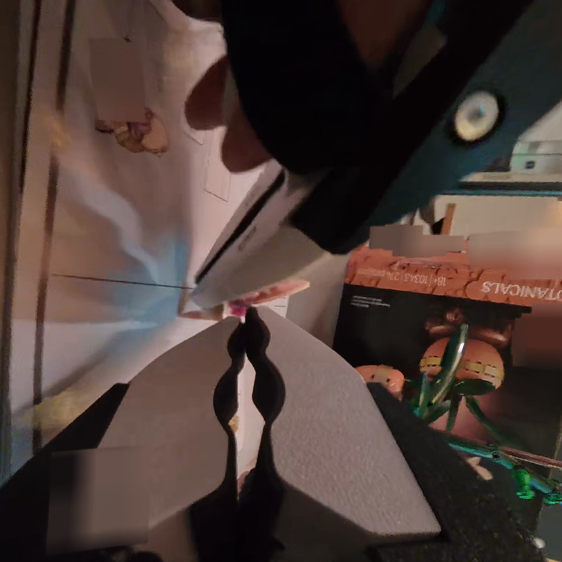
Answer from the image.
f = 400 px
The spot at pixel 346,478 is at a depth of 68 mm.
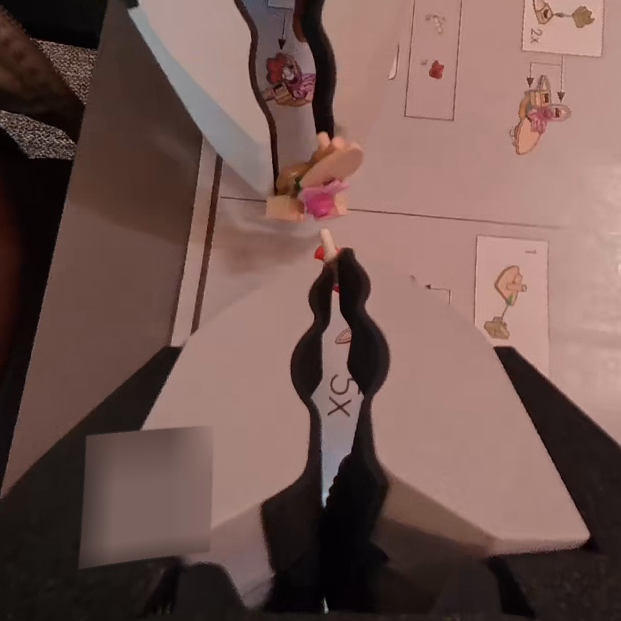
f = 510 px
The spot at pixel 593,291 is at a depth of 167 mm.
